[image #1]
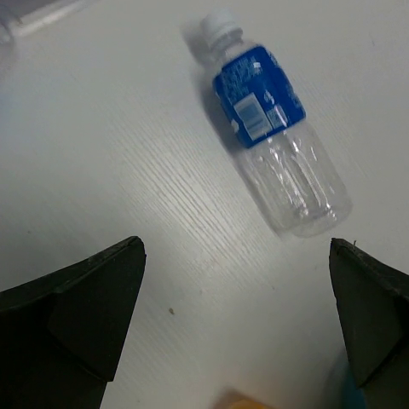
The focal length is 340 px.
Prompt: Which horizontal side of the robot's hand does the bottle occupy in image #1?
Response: Right.

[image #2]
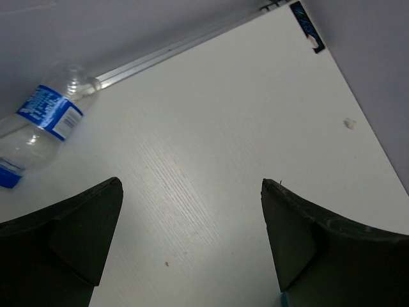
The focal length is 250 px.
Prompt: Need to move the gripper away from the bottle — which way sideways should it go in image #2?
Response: Right.

